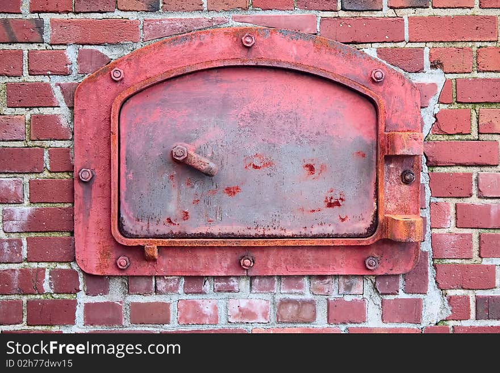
What is the true 3D distance from the point at column 146, row 183 to the red brick at column 94, row 30? Report lengths in m.
0.38

How far into the scene is the red brick at column 94, row 30, counting from the camera? Report lengths in m.
1.51

What's the distance from my viewpoint to the point at column 146, row 183? Report lengths in m.
1.48

I want to know how far the point at column 214, row 242 is from the camera. Report lengths in m.
1.48

